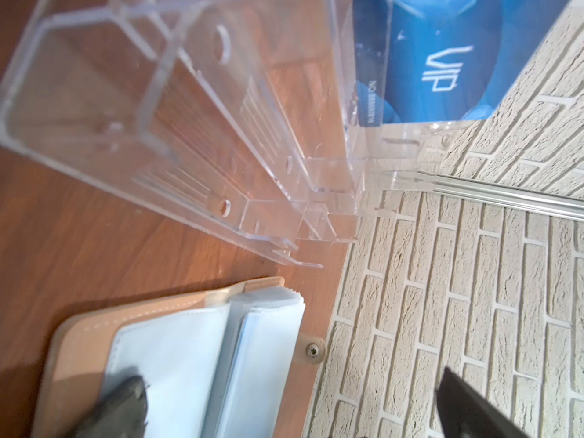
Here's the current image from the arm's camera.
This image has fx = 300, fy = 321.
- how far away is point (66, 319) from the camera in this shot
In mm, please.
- 74 mm
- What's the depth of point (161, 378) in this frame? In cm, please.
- 10.4 cm
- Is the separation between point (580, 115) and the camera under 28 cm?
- Nope
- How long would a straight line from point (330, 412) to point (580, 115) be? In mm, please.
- 684 mm
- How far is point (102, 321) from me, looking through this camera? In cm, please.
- 8.1 cm
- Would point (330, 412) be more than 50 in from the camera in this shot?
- Nope
